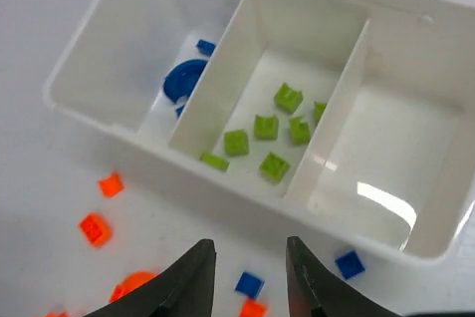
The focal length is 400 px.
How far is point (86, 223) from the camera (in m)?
0.321
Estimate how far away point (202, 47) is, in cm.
33.5
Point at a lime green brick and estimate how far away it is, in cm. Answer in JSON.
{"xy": [274, 166], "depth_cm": 29.0}
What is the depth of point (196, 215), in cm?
31.3
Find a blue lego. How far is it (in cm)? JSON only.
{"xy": [349, 262], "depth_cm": 27.2}
